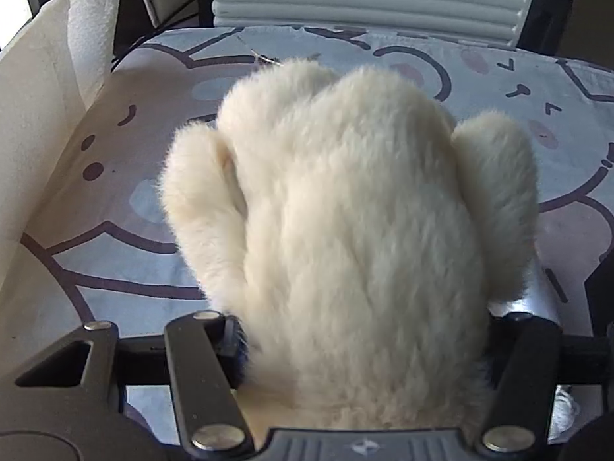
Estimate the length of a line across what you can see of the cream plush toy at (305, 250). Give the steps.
Real span ≈ 9.0 cm
Edge pixels: (179, 250), (536, 250)
Span in the image = 536 - 179 = 357 px
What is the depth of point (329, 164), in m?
0.11
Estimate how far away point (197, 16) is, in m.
0.67
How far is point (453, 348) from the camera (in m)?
0.10
